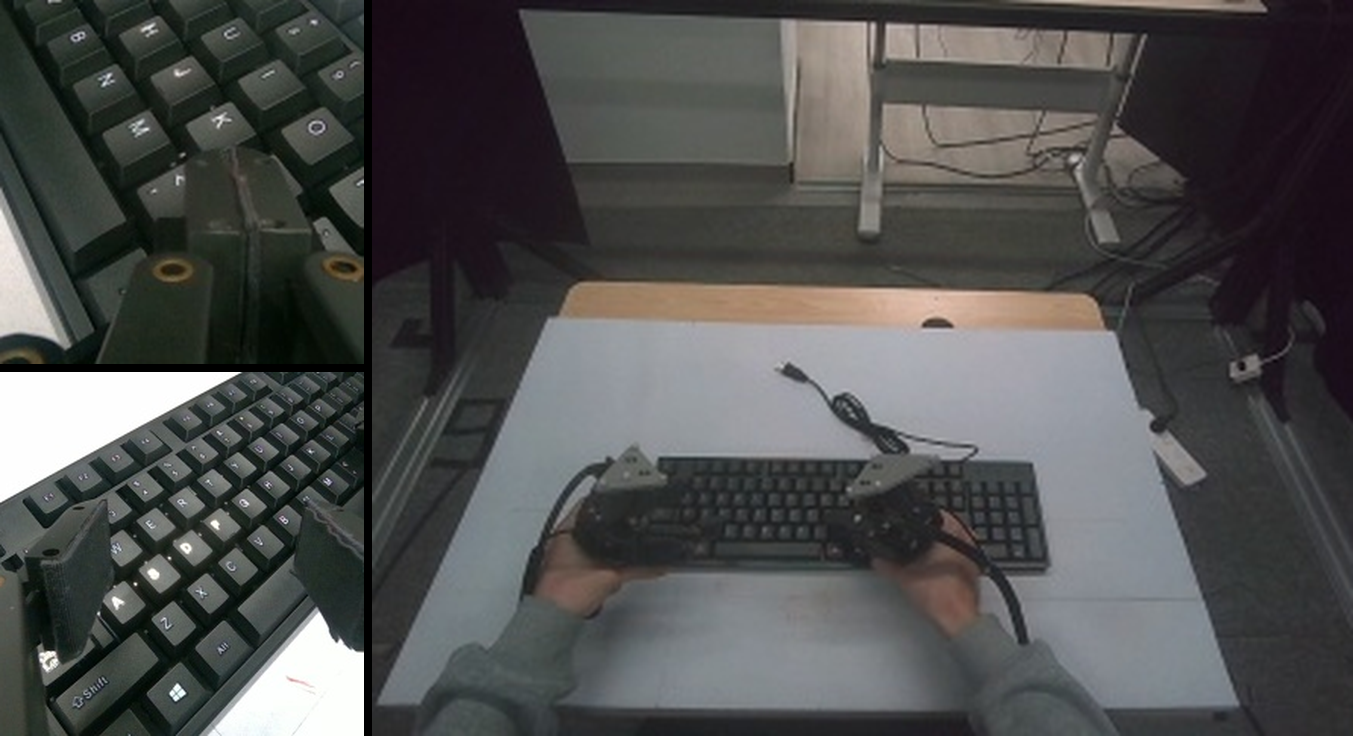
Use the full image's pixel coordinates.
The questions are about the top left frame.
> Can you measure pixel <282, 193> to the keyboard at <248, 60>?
6.4cm
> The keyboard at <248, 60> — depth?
13.5cm
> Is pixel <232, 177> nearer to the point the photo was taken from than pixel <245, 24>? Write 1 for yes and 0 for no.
1
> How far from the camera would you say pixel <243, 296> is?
7.6cm
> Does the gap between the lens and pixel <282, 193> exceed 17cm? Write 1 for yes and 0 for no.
0
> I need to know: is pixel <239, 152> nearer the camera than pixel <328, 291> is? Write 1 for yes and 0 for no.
0
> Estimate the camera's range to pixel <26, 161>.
12.7cm
